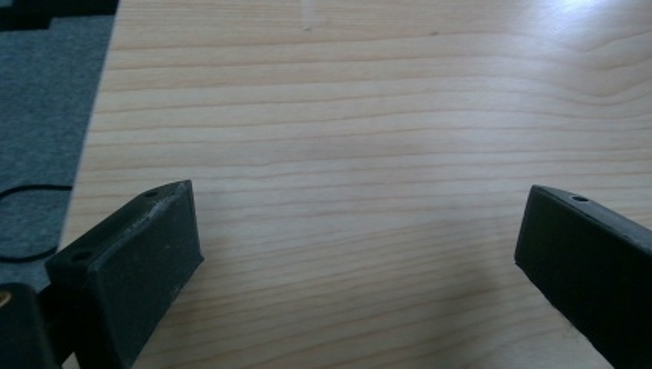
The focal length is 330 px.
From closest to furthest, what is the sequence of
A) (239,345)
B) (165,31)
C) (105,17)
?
1. (239,345)
2. (165,31)
3. (105,17)

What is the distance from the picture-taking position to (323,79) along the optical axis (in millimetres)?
133

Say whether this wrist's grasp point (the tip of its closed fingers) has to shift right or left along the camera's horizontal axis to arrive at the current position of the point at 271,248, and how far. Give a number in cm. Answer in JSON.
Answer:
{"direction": "left", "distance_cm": 2.7}

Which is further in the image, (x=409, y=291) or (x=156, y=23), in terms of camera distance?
(x=156, y=23)

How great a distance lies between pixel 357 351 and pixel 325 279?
0.072 feet

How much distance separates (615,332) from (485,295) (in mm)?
37

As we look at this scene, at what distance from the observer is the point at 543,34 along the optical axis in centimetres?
14.8

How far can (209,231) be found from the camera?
0.106m

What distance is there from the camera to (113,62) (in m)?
0.131

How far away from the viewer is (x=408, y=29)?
0.482ft

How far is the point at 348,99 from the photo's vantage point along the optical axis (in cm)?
13.0

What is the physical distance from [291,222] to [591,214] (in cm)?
7.8

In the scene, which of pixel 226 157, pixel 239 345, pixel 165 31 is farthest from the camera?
pixel 165 31

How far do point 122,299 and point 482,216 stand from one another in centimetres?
10.5

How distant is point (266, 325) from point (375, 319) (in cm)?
3.2

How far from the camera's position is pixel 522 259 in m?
0.094

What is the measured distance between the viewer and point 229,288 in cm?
9.9

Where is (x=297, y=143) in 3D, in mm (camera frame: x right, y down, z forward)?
(-10, -15, 121)

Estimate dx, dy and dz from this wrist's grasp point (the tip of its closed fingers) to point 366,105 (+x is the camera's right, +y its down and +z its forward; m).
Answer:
(0.006, -0.038, 0.015)

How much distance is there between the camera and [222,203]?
110 mm

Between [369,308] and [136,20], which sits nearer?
[369,308]

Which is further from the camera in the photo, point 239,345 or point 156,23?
point 156,23

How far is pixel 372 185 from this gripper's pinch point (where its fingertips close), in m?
0.010

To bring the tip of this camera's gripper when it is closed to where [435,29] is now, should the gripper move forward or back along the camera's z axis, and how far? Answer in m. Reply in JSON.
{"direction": "forward", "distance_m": 0.034}

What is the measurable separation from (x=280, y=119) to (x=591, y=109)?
0.123 metres

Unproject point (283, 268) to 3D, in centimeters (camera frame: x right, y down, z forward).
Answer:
(-1.3, 2.6, 10.3)

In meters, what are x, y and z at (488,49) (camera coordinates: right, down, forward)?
(0.070, -0.059, 0.144)
